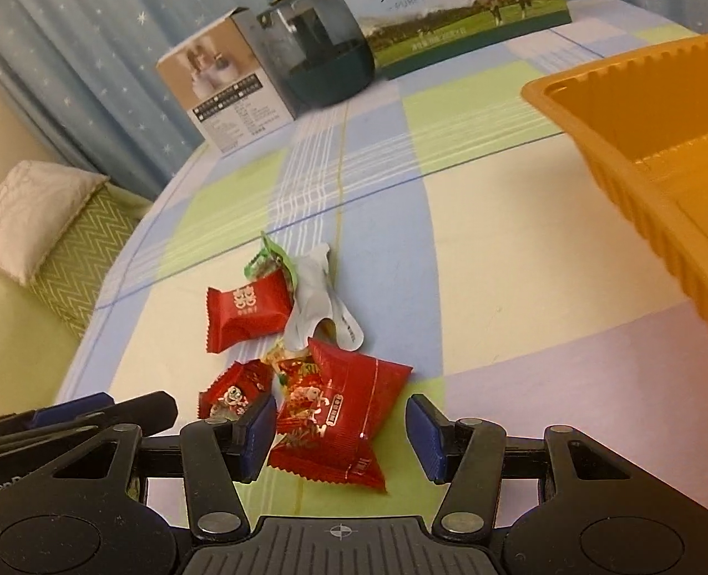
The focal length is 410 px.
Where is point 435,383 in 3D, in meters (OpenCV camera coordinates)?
(0.039, 0.046, 0.193)

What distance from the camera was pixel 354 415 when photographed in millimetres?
168

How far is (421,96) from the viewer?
1.367 feet

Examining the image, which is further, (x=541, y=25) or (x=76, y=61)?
(x=76, y=61)

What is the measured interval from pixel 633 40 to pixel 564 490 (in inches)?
19.34

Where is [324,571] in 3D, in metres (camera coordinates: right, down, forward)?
(-0.004, 0.038, 0.046)

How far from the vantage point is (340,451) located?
0.530 feet

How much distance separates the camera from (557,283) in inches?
7.70

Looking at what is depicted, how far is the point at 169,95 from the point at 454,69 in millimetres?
941

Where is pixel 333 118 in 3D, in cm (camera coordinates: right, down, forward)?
(-2.4, -20.8, 48.4)

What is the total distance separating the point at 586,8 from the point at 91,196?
51.87 inches

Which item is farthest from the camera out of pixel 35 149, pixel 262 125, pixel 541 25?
pixel 35 149

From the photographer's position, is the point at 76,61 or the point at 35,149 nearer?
the point at 76,61

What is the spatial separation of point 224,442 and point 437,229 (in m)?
0.21

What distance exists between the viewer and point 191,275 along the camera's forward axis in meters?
0.38

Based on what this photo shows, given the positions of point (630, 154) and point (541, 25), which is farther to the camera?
point (541, 25)

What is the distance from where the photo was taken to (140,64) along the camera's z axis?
0.95 meters

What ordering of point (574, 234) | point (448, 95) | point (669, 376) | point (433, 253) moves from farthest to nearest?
point (448, 95), point (433, 253), point (574, 234), point (669, 376)

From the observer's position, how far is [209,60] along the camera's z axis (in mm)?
484

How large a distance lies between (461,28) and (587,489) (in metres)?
0.54

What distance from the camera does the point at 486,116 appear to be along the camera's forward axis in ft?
1.08

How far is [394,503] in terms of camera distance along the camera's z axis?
0.16 m

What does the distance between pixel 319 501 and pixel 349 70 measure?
1.628 feet
